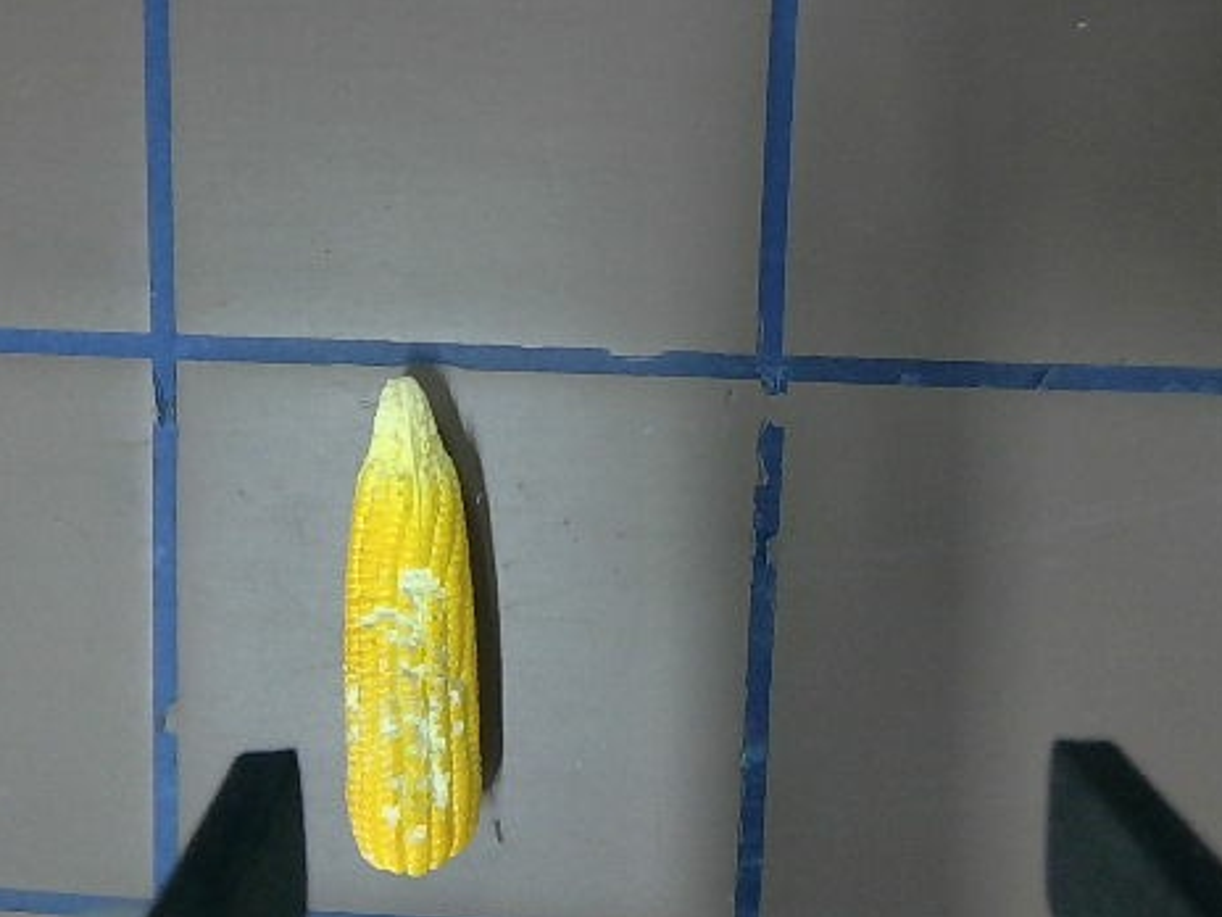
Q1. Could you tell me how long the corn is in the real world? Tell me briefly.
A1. In the real world, the longest dimension of the corn is about 18.8 centimetres.

